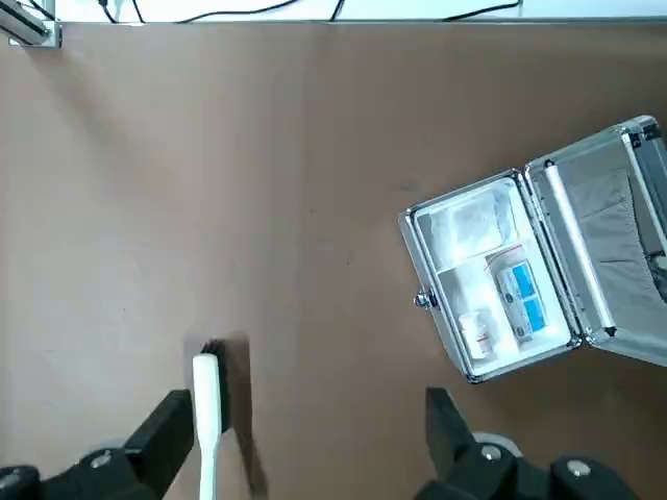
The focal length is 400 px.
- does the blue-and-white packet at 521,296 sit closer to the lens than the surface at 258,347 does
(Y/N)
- Y
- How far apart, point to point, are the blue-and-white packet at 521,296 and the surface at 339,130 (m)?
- 0.369 meters
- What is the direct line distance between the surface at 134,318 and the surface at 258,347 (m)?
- 0.213 meters
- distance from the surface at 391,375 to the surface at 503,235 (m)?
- 0.282 meters
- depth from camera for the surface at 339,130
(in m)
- 0.646 meters
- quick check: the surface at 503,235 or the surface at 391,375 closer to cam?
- The surface at 503,235
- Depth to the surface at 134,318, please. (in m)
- 0.667 meters
